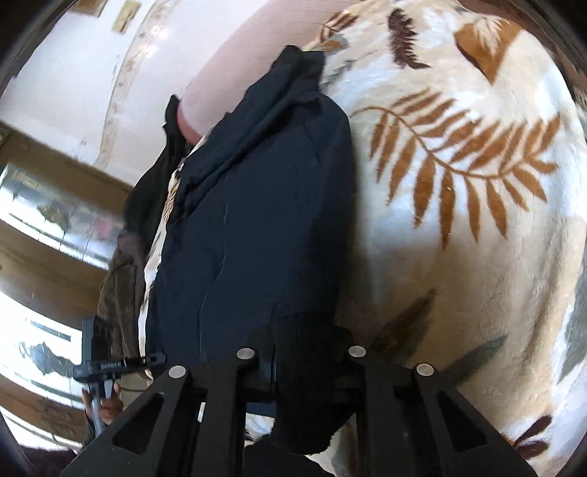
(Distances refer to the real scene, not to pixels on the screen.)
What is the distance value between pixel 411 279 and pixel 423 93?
153mm

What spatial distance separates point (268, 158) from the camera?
25.5 centimetres

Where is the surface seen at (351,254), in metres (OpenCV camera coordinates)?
(0.035, 0.004, 0.138)

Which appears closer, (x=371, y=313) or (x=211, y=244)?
(x=371, y=313)

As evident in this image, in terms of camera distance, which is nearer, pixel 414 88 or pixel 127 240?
pixel 414 88

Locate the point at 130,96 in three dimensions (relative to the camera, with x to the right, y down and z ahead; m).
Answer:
(-0.741, -0.678, 0.625)

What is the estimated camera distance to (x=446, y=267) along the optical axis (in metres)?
0.09

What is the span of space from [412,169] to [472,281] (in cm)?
7.8

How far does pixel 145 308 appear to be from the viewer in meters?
0.49

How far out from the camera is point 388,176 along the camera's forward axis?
5.28 inches

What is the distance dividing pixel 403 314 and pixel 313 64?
0.36 metres

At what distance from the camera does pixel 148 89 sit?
2.037 ft

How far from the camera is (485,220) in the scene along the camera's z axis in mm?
82

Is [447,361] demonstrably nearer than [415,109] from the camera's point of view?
Yes

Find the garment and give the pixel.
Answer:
[257, 220]

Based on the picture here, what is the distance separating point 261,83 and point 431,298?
0.40 metres

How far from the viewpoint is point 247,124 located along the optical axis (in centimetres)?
30.9

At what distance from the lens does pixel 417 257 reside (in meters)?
0.11

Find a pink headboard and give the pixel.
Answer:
(239,55)
